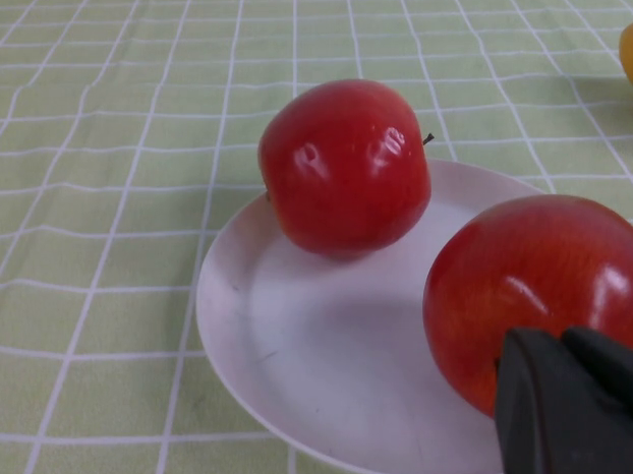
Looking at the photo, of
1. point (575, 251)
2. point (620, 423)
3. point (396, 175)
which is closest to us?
point (620, 423)

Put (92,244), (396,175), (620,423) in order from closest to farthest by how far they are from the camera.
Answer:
(620,423), (396,175), (92,244)

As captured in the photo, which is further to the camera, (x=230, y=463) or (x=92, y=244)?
(x=92, y=244)

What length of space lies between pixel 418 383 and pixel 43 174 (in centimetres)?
25.4

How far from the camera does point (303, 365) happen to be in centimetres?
25.7

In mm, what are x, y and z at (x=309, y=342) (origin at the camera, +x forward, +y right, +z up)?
(266, -3, -46)

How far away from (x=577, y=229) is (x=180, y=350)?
16.7 cm

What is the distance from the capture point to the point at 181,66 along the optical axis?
18.57 inches

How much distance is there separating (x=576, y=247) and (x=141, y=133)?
11.64 inches

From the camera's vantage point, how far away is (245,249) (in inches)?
11.87

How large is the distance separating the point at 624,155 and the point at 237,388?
0.274m

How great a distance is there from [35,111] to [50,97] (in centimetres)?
2.0

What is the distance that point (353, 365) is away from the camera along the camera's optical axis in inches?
10.11

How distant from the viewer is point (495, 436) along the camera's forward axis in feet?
0.758

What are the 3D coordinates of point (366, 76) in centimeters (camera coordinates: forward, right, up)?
(45.3, 3.7, 11.7)

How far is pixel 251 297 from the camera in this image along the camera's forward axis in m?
0.287

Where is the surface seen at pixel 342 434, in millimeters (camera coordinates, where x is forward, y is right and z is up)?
(233, 10, -75)

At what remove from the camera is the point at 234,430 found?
238mm

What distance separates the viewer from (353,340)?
267 millimetres

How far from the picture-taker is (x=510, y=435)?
0.104m

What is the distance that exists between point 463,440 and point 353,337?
6.3 cm

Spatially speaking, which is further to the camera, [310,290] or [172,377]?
[310,290]

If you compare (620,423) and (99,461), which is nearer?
(620,423)
